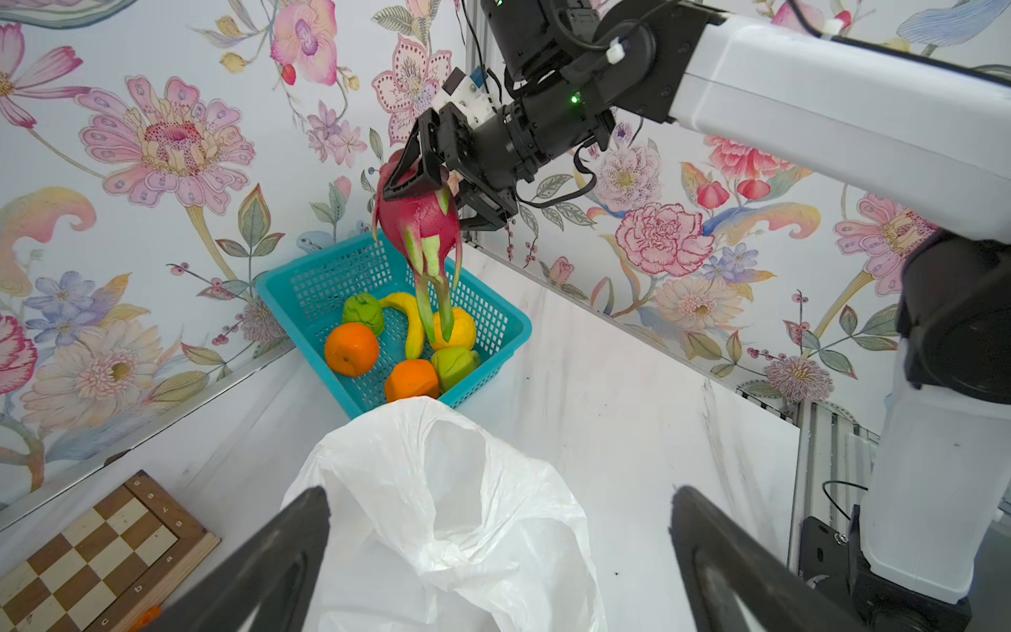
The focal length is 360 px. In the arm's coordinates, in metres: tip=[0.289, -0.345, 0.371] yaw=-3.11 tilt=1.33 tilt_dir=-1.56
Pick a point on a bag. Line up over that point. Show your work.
Bag: pixel (458, 545)
Going straight down, the gripper lands: below the picture
Gap right in the picture ≈ -0.014 m
Gap up in the picture ≈ 0.060 m
Picture right, in the arm's axes = (cos(yaw), sin(yaw)) = (cos(-3.11), sin(-3.11)) = (-1.000, -0.032)
Picture up, in the arm's axes = (-sin(yaw), cos(yaw)) = (0.032, -1.000)
Move = gap right × picture right + gap up × picture up = -0.014 × (-1.000, -0.032) + 0.060 × (0.032, -1.000) = (0.016, -0.060) m
Goal = tip + move = (0.289, -0.345) + (0.016, -0.060) = (0.305, -0.405) m
Distance to move = √(0.016² + (-0.060)²) = 0.062 m
Lined up already (within 0.02 m)? 0.062 ≥ 0.02, so no
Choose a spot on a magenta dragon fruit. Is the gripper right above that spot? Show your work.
Magenta dragon fruit: pixel (419, 222)
Going straight down, the gripper lands: below the picture
Gap right in the picture ≈ -0.069 m
Gap up in the picture ≈ 0.279 m
Picture right, in the arm's axes = (cos(yaw), sin(yaw)) = (cos(-3.11), sin(-3.11)) = (-1.000, -0.032)
Picture up, in the arm's axes = (-sin(yaw), cos(yaw)) = (0.032, -1.000)
Move = gap right × picture right + gap up × picture up = -0.069 × (-1.000, -0.032) + 0.279 × (0.032, -1.000) = (0.078, -0.277) m
Goal = tip + move = (0.289, -0.345) + (0.078, -0.277) = (0.367, -0.622) m
Distance to move = √(0.078² + (-0.277)²) = 0.288 m
Lined up (within 0.02 m)? 0.288 ≥ 0.02, so no
